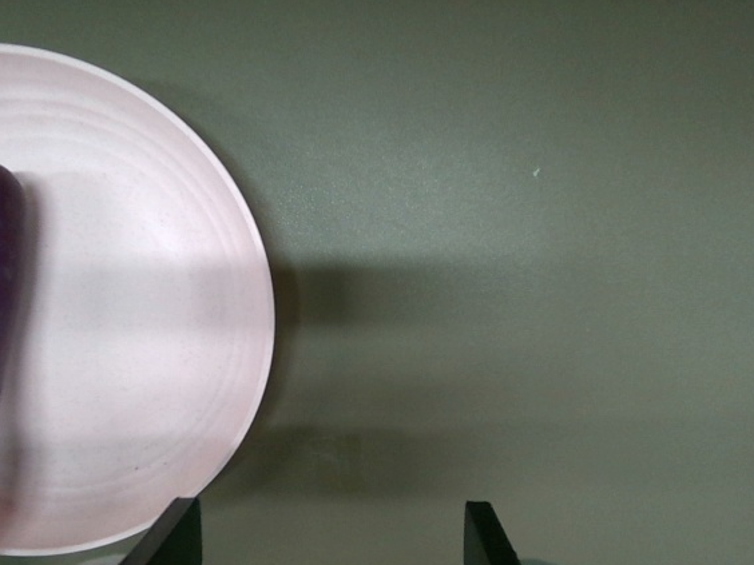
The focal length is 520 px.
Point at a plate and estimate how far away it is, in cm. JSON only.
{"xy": [143, 347], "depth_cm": 22.5}
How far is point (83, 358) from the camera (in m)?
0.23
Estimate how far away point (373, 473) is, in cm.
24.1
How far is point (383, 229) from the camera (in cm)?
22.7
